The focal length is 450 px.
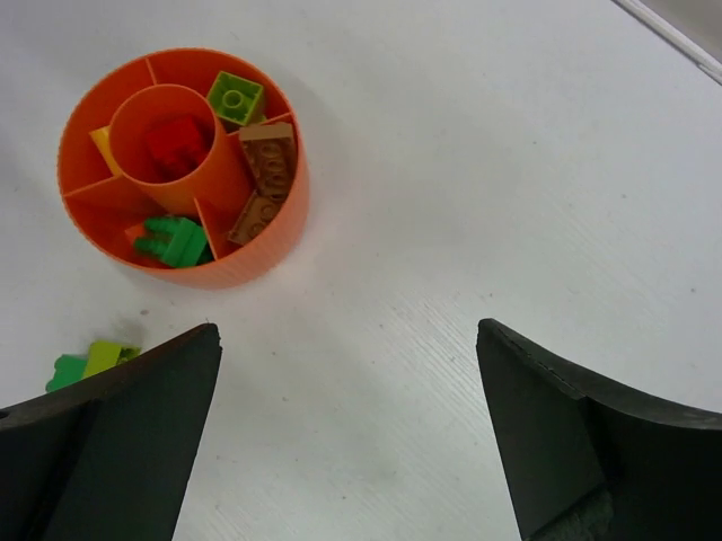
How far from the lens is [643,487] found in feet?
0.201

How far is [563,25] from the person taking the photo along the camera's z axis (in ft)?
1.322

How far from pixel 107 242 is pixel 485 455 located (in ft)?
0.980

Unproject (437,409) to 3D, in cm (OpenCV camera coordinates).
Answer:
(5.5, 10.2, 33.4)

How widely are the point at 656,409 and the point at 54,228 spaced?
41.7 centimetres

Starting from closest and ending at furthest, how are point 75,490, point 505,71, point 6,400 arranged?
point 75,490, point 6,400, point 505,71

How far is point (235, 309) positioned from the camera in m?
0.347

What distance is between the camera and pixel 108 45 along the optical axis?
1.284 feet

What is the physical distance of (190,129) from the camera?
0.904 ft

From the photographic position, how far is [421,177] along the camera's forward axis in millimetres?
371

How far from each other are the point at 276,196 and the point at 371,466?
0.688 ft

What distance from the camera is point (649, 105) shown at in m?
0.388

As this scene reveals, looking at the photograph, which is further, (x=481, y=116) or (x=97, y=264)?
(x=481, y=116)

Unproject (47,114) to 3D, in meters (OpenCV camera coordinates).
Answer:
(-0.270, -0.137, 0.377)

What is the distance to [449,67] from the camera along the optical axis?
0.392 metres

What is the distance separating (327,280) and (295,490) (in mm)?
157

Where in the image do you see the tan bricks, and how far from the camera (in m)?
(265, 169), 0.299 m
